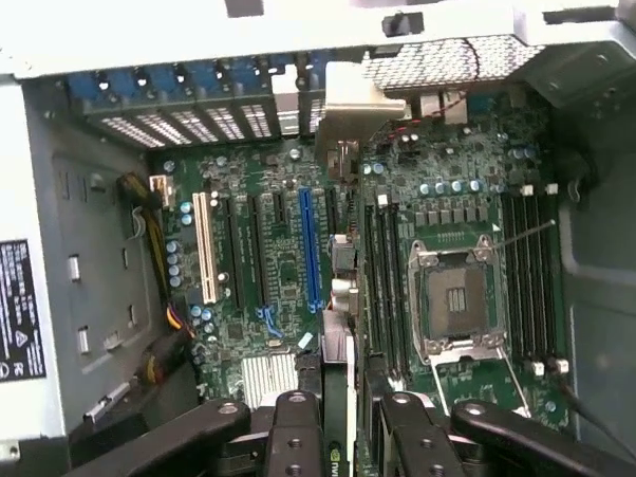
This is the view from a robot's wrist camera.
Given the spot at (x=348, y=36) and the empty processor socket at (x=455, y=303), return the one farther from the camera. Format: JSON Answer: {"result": "empty processor socket at (x=455, y=303)"}
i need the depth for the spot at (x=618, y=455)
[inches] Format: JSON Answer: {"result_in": 11.7}
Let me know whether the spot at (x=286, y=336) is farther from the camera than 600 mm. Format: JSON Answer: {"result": false}
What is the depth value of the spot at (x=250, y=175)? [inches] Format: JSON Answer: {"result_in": 13.2}
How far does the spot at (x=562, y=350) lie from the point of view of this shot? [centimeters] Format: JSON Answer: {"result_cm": 34.4}
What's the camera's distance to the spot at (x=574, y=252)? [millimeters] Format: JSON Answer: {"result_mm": 331}
